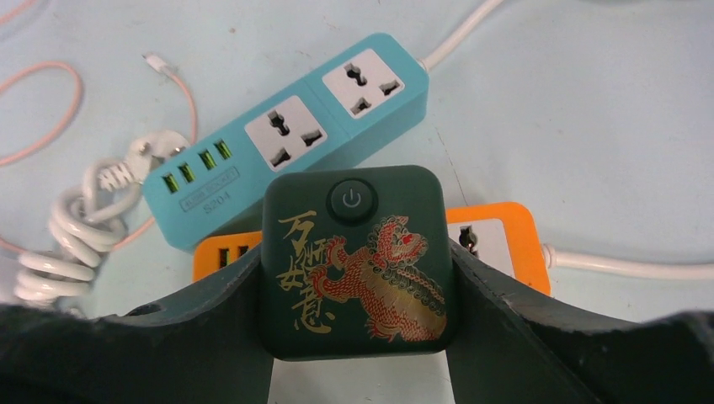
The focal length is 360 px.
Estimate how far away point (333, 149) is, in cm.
17.3
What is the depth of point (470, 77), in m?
0.213
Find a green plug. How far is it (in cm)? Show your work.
Pixel: (354, 253)
Opposite edges: (263, 268), (449, 256)
Span in pixels = sqrt((449 - 263)^2 + (268 - 256)^2) = 186 px
Real span: about 5.3 cm
Depth = focal length * real span / span in pixels = 360 * 5.3 / 186 = 10.3 cm
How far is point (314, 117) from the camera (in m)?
0.177
